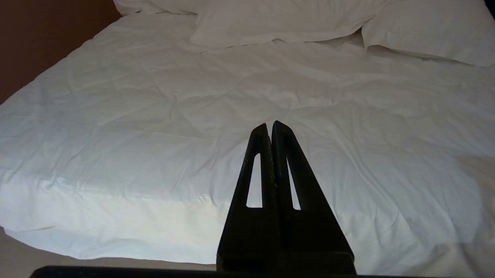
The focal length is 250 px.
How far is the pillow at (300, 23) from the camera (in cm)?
88.0
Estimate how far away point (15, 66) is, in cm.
142.8
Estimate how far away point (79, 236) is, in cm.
63.5
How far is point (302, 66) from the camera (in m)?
0.781
